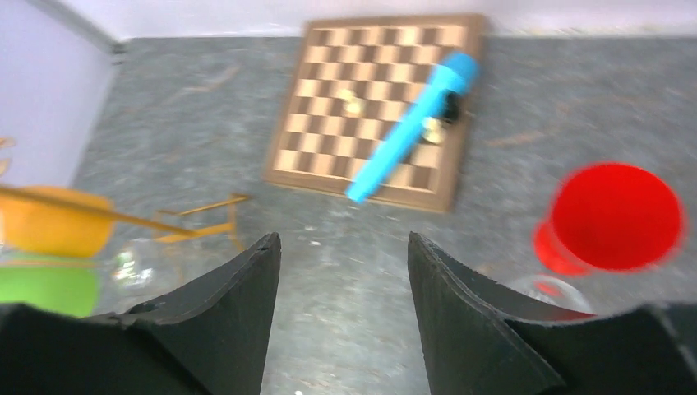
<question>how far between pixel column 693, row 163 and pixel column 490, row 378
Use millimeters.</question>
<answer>Approx. 494 millimeters</answer>
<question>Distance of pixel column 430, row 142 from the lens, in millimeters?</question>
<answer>Approx. 478 millimeters</answer>
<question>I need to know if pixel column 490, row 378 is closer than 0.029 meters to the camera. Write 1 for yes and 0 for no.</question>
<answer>0</answer>
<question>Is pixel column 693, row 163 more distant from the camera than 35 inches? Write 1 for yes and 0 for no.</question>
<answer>0</answer>
